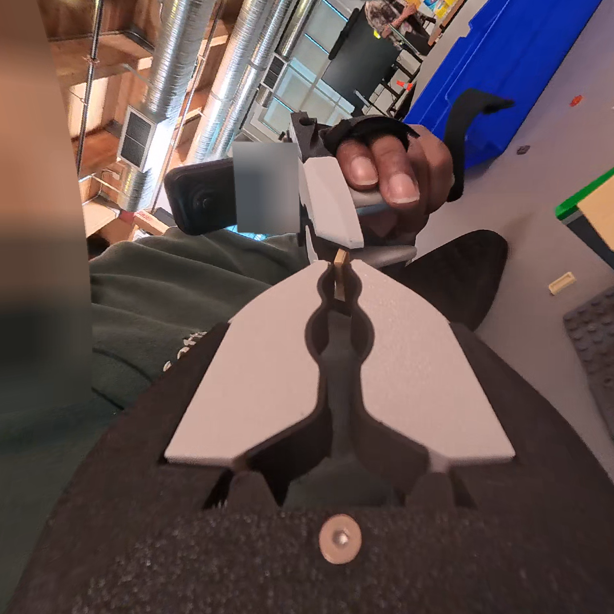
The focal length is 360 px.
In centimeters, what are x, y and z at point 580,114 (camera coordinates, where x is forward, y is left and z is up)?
(30.4, -26.0, 18.3)

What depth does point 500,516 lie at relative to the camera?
0.179 feet

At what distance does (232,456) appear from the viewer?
6.7cm

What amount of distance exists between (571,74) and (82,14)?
4.170 meters

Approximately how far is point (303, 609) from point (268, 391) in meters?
0.039

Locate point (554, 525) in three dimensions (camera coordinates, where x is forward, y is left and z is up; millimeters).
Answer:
(53, -38, -33)

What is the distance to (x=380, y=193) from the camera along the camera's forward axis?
17.5cm

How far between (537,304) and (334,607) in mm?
242

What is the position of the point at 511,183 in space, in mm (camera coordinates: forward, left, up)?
(352, -218, 132)

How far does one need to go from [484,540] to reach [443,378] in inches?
1.32

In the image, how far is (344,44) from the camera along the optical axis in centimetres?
461.3

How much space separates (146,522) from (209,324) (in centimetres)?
26.1

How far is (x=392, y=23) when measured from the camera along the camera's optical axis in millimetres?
3531

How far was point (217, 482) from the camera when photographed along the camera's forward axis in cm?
6.4

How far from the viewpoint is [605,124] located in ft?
0.868

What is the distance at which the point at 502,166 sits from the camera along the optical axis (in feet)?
1.277

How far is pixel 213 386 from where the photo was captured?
8.1cm

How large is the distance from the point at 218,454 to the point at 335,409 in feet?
0.684
